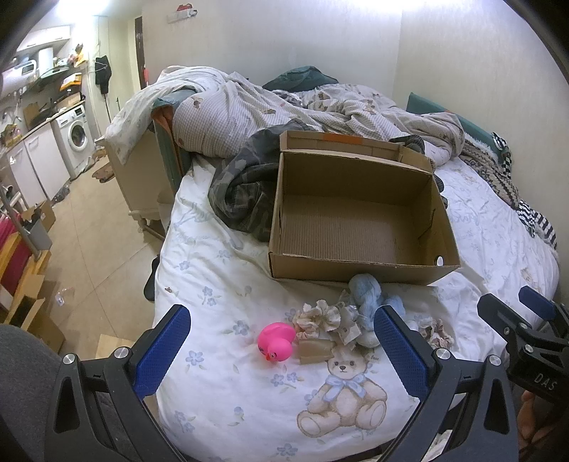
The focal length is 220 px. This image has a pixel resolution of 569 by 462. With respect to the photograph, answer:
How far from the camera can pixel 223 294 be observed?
1.016 feet

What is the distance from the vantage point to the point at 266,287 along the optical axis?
0.318m

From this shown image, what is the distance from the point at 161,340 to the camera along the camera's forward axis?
0.075 metres

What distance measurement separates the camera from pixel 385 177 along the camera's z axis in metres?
0.352

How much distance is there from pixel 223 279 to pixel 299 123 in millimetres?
443

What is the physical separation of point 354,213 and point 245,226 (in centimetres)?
20.9

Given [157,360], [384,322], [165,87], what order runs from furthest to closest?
[165,87] > [384,322] > [157,360]

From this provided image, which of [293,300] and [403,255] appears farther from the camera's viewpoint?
[403,255]

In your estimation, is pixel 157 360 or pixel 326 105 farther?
pixel 326 105

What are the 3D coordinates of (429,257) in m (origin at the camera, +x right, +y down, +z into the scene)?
(0.267, 0.029, 0.331)

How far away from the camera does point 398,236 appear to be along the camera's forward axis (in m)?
0.380

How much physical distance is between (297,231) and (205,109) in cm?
41.3

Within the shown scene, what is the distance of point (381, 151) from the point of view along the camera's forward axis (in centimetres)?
47.5

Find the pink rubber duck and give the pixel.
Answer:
(276, 341)

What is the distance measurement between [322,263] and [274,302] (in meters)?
0.094

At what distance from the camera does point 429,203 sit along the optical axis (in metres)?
0.337

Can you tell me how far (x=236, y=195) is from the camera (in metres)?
0.412

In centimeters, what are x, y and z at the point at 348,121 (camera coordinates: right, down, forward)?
(20.5, -37.2, 58.3)
